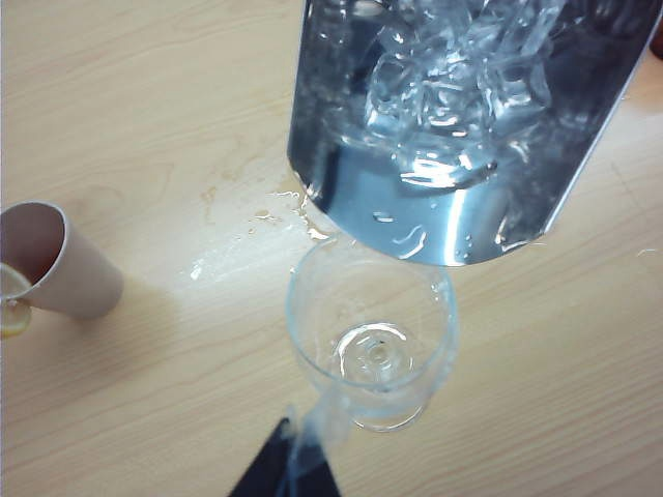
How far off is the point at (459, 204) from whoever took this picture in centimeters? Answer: 15.8 centimeters.
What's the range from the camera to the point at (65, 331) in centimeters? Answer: 40.4 centimeters.
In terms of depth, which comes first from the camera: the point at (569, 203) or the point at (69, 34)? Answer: The point at (569, 203).
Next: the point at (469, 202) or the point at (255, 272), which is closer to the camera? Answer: The point at (469, 202).
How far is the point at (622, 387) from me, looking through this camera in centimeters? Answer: 33.7 centimeters.
